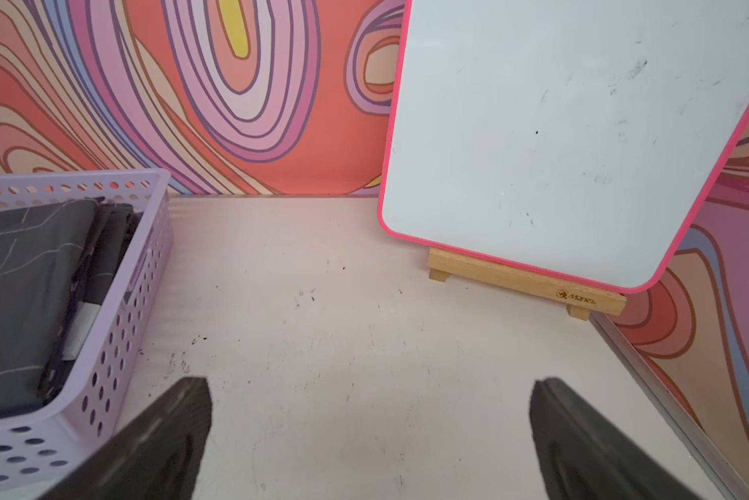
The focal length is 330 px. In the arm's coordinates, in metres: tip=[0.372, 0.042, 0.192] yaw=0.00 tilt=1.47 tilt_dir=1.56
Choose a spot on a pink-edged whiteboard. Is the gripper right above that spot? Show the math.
Pink-edged whiteboard: pixel (586, 90)
Spot straight below the gripper: below the image
Offset right in the image ≈ 0.170 m
Offset up in the image ≈ 0.235 m
Image right, in the arm's axes = (cos(yaw), sin(yaw)) = (cos(0.00), sin(0.00)) = (1.000, 0.000)
Image up, in the arm's axes = (-sin(yaw), cos(yaw)) = (0.000, 1.000)
Move = offset right × image right + offset up × image up = 0.170 × (1.000, 0.000) + 0.235 × (0.000, 1.000) = (0.170, 0.235) m
Goal = tip + move = (0.372, 0.042) + (0.170, 0.235) = (0.542, 0.277) m
Length of the move = √(0.170² + 0.235²) = 0.290 m
Lined up (within 0.02 m)? 0.290 ≥ 0.02, so no
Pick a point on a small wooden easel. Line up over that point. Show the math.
Small wooden easel: pixel (524, 281)
Spot straight below the gripper: below the image
Offset right in the image ≈ 0.164 m
Offset up in the image ≈ 0.202 m
Image right, in the arm's axes = (cos(yaw), sin(yaw)) = (cos(0.00), sin(0.00)) = (1.000, 0.000)
Image up, in the arm's axes = (-sin(yaw), cos(yaw)) = (0.000, 1.000)
Move = offset right × image right + offset up × image up = 0.164 × (1.000, 0.000) + 0.202 × (0.000, 1.000) = (0.164, 0.202) m
Goal = tip + move = (0.372, 0.042) + (0.164, 0.202) = (0.536, 0.244) m
Length of the move = √(0.164² + 0.202²) = 0.260 m
Lined up already (within 0.02 m)? 0.260 ≥ 0.02, so no
